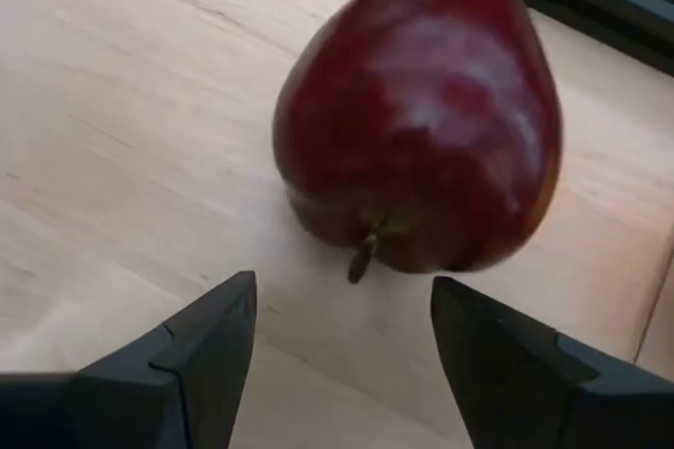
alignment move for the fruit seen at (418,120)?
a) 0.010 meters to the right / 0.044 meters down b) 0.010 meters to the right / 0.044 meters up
b
